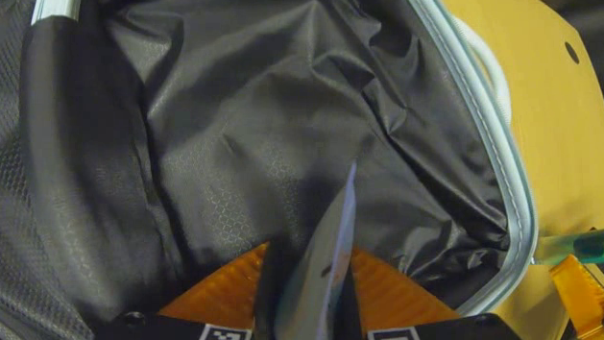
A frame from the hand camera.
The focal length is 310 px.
The open suitcase at pixel (275,91) and pixel (162,115) are 7.2 cm apart.
In this image, the depth of pixel (257,260) is roughly 13.2 cm.
Straight-line distance, pixel (84,38) to pixel (320,199): 16.3 cm.
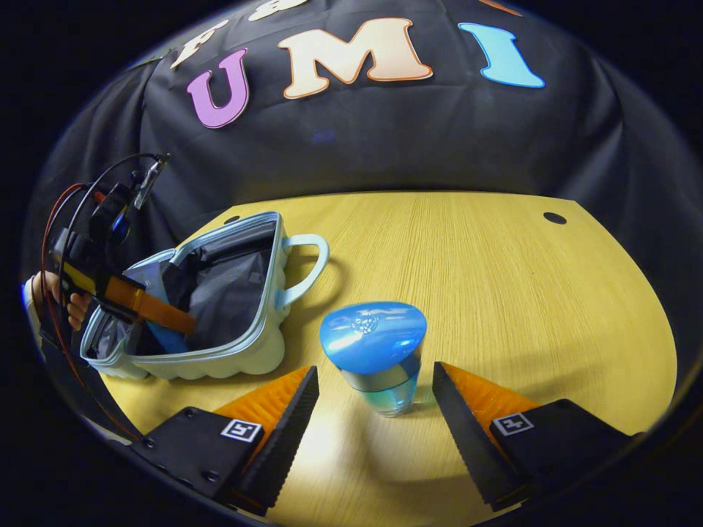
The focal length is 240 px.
The suitcase at pixel (211,308) and the booth wall at pixel (373,138) are 53.8 cm apart.
In this image, the depth of the booth wall at pixel (373,138) is roughly 50.5 cm.
Straight-line distance, the wooden table at pixel (489,278) to the upright blue-capped bottle at pixel (376,355): 26.3 cm.
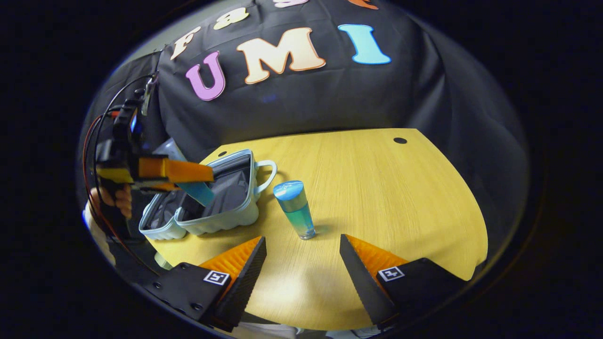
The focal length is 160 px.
Pixel (360,256) and the blue bottle at pixel (296,209) are 11.0 cm apart.
In this image, the depth of the blue bottle at pixel (296,209) is roughly 19.2 cm.
Straight-line distance, pixel (356,78) to pixel (256,159): 58.2 cm.
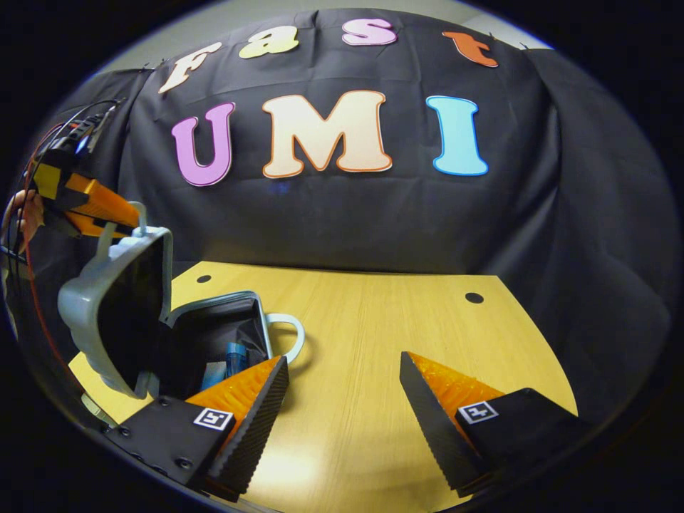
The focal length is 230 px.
The wooden worktop at pixel (370,341) and pixel (424,113) are 70.5 cm apart.
In this image, the depth of pixel (453,385) is roughly 9.0 cm.
Straight-line distance, pixel (411,210) to pixel (421,285): 24.7 cm.
